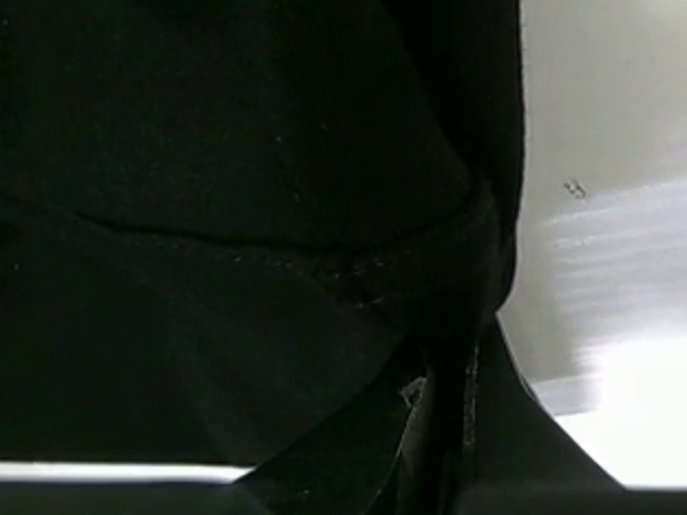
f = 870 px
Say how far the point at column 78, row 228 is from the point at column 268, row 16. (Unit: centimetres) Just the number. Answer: 6.6
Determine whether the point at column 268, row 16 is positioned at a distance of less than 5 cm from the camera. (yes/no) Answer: No
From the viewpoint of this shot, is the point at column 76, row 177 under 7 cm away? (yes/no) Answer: No
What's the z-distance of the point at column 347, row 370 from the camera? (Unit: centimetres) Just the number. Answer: 16.4
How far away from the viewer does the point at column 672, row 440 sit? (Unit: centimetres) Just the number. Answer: 18.4
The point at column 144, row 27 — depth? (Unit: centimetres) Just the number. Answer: 13.8
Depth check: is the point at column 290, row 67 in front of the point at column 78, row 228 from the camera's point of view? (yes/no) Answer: Yes
